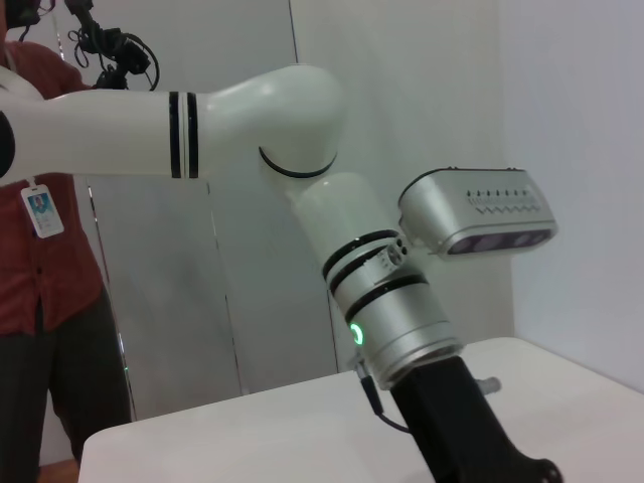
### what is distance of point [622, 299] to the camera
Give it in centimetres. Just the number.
66.7

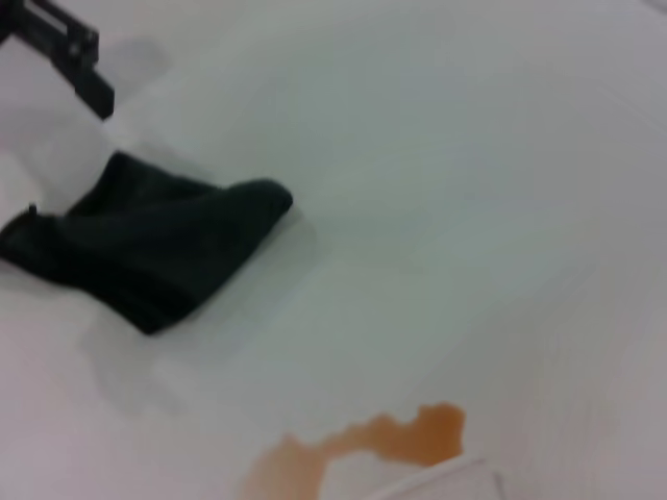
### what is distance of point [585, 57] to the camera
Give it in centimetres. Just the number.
42.6

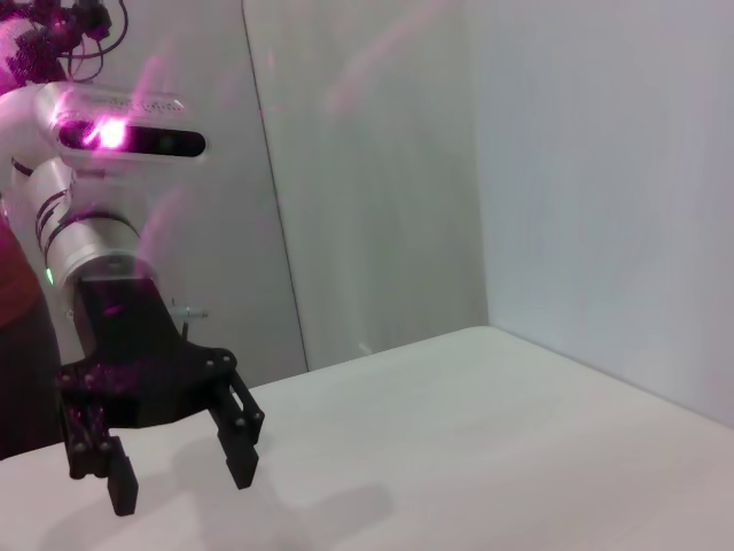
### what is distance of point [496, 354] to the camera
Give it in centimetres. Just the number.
78.9

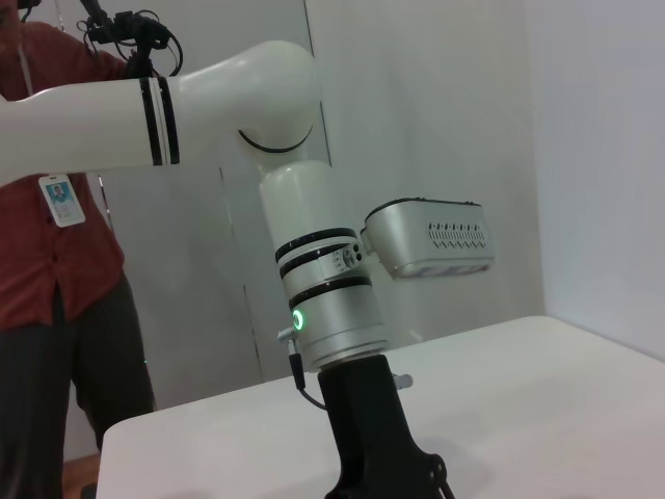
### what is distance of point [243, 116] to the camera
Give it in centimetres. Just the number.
42.5

